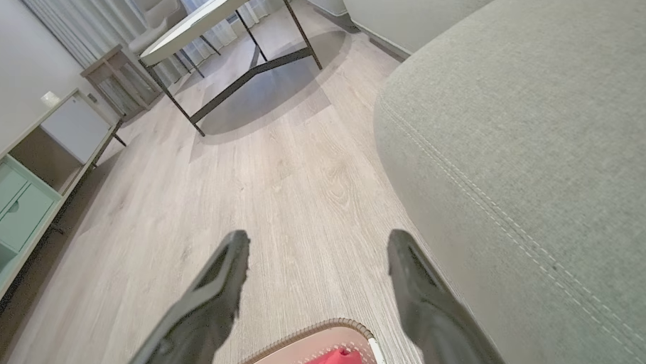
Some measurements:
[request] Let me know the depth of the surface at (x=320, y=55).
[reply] 182 cm
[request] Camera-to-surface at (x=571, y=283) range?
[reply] 22 cm
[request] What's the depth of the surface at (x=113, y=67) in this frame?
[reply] 329 cm
